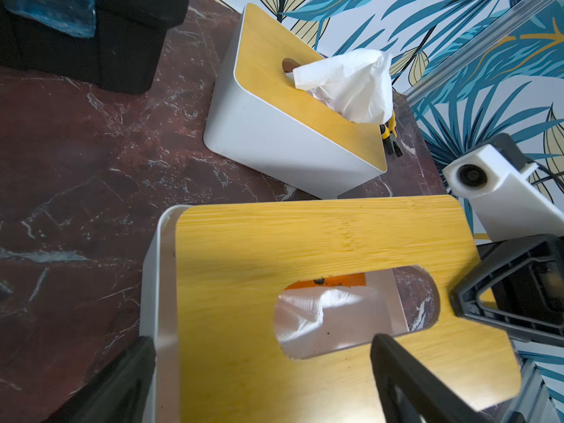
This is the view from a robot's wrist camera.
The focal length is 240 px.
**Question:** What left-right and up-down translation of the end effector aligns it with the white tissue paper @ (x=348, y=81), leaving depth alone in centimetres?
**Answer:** 8.8cm right and 8.9cm up.

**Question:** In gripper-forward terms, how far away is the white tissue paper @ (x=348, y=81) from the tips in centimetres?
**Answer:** About 20.7cm along the axis.

